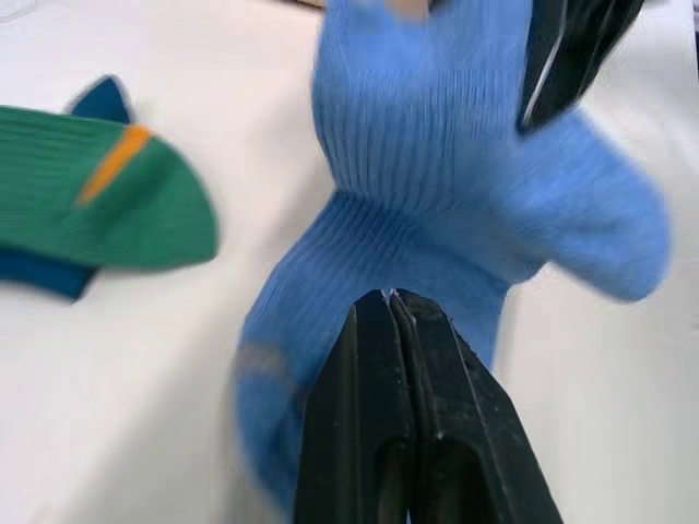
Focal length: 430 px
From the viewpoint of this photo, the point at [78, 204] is 143 mm away.
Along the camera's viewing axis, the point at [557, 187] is 100 mm out.
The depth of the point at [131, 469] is 122 mm.
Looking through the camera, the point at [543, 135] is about 103 mm away.
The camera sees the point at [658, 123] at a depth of 267 mm.
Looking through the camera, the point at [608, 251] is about 98 mm away.
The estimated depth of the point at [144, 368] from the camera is 140 mm.
